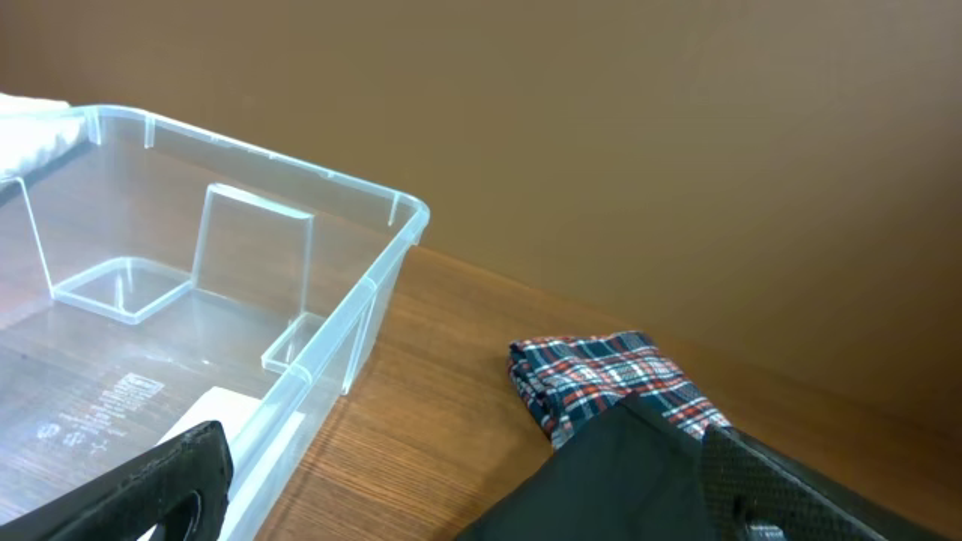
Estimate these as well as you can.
Mirror this picture across its vertical midline: is the container at x=202, y=254 now left or right of centre? right
In photo terms, if a rope tied to the container at x=202, y=254 is pulled rightwards, does the container at x=202, y=254 move away from the centre or toward the centre? toward the centre
